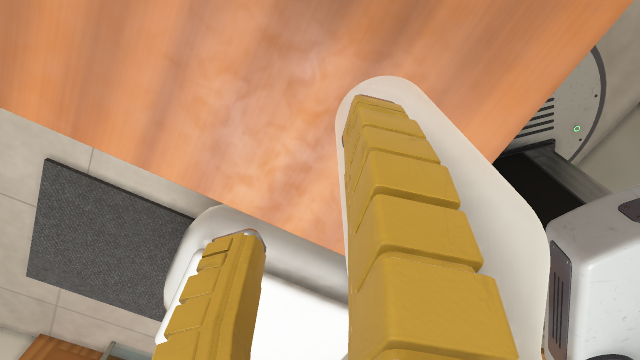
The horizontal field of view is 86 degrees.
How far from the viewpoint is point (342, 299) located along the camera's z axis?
105.5cm

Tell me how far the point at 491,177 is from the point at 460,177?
1.1 cm

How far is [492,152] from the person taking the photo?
1.296 ft

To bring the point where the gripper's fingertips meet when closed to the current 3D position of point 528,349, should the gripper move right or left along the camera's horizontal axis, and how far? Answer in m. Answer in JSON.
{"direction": "right", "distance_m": 0.036}

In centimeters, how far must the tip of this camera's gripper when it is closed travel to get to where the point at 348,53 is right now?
25.4

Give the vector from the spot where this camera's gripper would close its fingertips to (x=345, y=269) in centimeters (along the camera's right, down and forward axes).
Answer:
(7.5, 26.7, 96.1)

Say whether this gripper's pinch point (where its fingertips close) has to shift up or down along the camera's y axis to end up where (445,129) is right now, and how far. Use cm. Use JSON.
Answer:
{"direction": "up", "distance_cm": 3.8}

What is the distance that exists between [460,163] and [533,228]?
1.00 inches

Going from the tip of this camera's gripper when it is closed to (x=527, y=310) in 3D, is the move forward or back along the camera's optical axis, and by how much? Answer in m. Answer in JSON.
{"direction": "back", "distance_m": 0.063}

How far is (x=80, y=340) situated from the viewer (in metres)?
1.899

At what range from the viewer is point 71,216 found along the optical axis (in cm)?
146.3

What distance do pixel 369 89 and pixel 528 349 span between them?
141mm

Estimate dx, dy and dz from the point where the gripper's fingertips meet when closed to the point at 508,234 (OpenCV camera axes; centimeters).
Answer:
(3.9, -0.6, -5.6)

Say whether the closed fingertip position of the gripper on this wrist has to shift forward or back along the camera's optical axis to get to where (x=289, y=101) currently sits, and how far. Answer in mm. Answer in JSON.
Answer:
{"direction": "forward", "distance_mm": 231}

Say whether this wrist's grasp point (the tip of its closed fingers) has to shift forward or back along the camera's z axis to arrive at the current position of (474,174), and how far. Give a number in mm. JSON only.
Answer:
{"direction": "back", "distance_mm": 44}

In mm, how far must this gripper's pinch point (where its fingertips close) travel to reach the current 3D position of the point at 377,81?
94

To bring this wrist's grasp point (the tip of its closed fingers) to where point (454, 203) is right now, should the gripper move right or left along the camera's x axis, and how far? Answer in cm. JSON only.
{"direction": "right", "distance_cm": 1.8}

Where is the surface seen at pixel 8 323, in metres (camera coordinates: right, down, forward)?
(-1.668, 0.768, 1.841)

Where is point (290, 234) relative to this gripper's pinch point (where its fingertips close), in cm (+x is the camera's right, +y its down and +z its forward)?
(-10.1, 15.5, 96.0)

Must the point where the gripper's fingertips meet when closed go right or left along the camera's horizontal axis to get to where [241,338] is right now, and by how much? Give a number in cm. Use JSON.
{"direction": "left", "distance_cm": 3.1}
